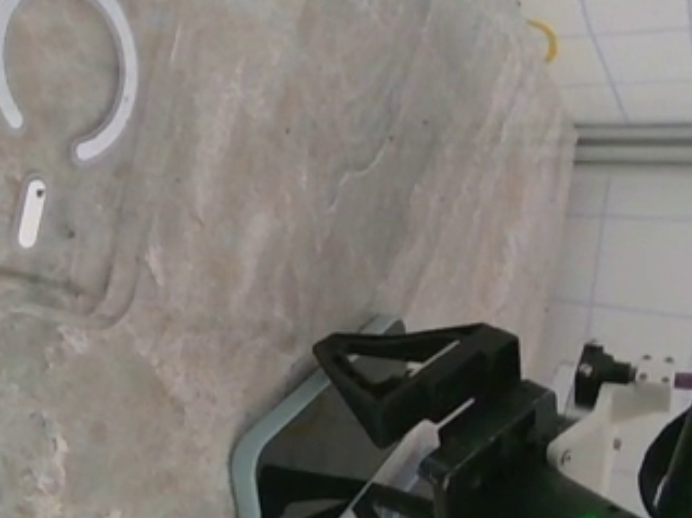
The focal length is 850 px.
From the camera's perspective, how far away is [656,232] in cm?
79.2

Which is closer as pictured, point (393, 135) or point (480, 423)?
point (480, 423)

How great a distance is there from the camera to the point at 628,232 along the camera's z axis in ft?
2.637

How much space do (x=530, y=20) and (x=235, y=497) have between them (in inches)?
18.71

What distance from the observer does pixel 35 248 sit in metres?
0.241

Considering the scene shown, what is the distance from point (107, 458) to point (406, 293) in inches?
9.20

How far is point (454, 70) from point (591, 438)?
0.245m

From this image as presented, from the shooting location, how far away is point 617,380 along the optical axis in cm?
36.2

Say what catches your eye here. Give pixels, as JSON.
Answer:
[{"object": "clear case", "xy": [57, 92]}]

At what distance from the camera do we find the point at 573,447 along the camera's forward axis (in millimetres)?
348

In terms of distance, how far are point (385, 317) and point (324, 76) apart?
0.440 feet

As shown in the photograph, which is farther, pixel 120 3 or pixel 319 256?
pixel 319 256

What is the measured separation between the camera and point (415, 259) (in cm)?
47.7

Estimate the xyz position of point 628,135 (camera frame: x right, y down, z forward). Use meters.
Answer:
(0.261, -0.114, 0.803)

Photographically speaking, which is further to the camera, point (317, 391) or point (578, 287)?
point (578, 287)

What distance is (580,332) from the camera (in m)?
0.796

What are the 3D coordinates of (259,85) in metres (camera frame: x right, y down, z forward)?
(-0.034, -0.067, 0.333)

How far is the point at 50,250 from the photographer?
0.806 ft
